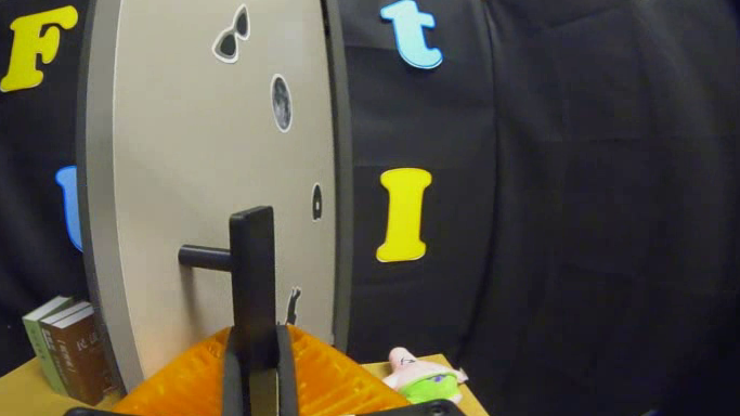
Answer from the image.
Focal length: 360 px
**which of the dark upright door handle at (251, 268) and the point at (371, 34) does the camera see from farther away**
The point at (371, 34).

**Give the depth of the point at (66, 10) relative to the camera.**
51.6 centimeters.

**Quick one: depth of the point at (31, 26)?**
47.8 centimeters.

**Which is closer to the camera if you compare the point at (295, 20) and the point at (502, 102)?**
The point at (295, 20).

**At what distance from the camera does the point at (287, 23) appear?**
27.3 centimeters.

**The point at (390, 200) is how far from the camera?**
102.4 centimeters.

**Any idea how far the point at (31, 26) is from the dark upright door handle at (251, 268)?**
108.6 centimeters.

